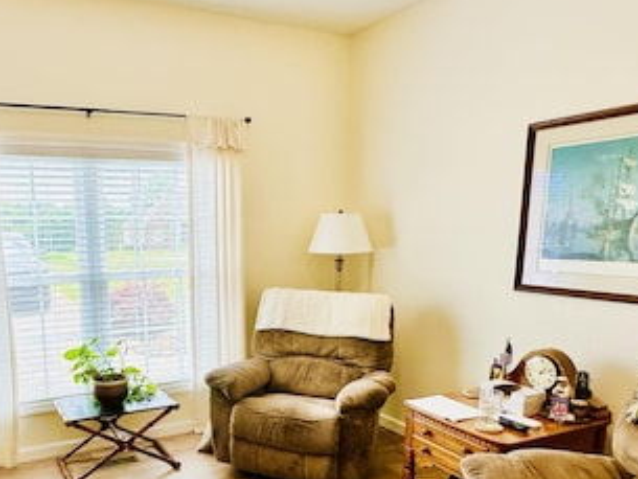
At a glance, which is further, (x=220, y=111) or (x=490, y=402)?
(x=220, y=111)

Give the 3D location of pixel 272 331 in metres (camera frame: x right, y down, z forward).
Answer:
(-0.32, 0.61, 3.55)

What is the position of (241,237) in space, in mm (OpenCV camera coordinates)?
(-554, 1, 3762)

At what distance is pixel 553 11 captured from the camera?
3.16 meters

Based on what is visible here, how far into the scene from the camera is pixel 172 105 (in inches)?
139

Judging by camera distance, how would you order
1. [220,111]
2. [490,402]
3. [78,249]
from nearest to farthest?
[490,402] → [78,249] → [220,111]

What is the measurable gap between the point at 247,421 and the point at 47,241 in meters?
1.60

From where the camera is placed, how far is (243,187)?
12.6 feet

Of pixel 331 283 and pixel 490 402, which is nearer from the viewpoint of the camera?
pixel 490 402

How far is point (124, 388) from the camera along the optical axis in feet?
8.99

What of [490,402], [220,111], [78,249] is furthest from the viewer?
[220,111]

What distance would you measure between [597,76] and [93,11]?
8.56ft

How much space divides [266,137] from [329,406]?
193 cm

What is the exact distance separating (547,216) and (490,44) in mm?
1001

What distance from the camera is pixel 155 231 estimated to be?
3473mm

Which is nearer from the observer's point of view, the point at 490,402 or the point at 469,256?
the point at 490,402

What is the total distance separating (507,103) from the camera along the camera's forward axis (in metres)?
3.33

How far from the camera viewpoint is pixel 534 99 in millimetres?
3219

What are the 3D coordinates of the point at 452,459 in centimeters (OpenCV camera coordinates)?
(56, 97, 245)

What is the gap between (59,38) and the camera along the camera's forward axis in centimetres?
312

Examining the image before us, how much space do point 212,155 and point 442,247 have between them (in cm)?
155

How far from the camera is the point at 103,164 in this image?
129 inches

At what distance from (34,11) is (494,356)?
320 centimetres
